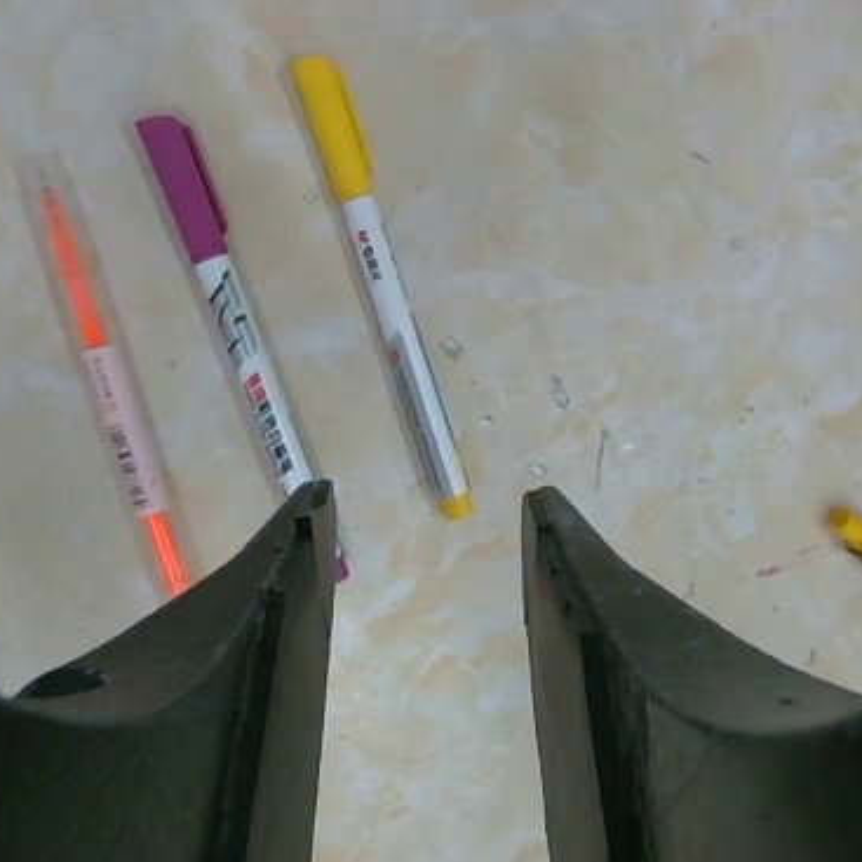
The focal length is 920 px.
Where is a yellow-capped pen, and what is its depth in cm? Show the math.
Location: (318, 76)
Endpoints: (312, 56), (465, 518)
Apparent size = sqrt((465 - 312)**2 + (518 - 56)**2) = 487 px
Physical size ~ 14.2 cm
Distance = focal length * physical size / apparent size = 920 * 14.2 / 487 = 26.8 cm
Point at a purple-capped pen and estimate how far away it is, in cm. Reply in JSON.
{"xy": [172, 151], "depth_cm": 25.1}
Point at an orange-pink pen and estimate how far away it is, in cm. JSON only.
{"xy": [130, 440], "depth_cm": 25.9}
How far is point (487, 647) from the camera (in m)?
0.288
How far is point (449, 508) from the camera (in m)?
0.277
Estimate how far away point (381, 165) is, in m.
0.276
